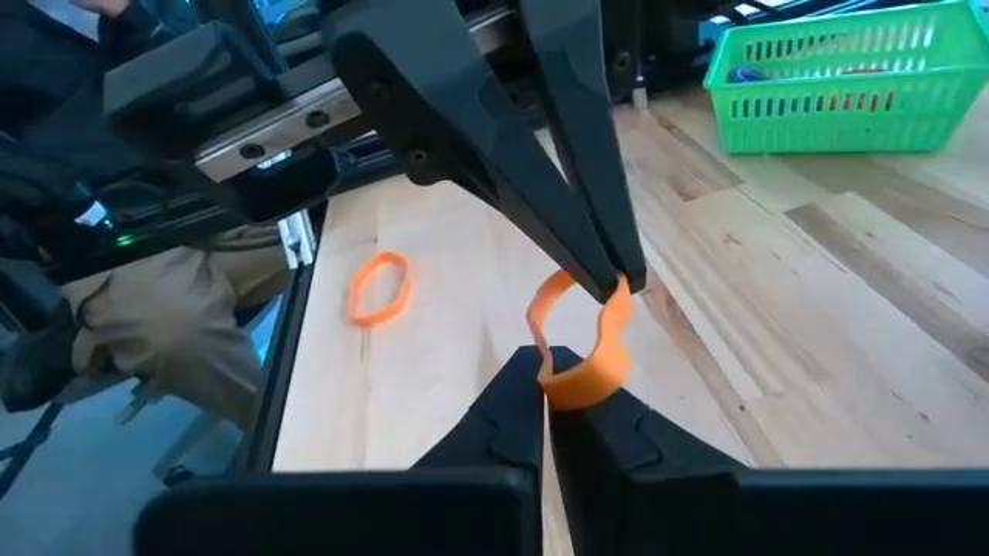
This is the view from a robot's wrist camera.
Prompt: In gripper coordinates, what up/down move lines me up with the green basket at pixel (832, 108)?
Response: 0.045 m up

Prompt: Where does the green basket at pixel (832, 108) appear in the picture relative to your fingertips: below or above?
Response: above

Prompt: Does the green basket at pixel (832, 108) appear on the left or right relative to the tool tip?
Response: right

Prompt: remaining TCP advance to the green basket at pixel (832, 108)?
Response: ~0.234 m

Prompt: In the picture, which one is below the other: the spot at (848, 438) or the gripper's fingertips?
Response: the spot at (848, 438)

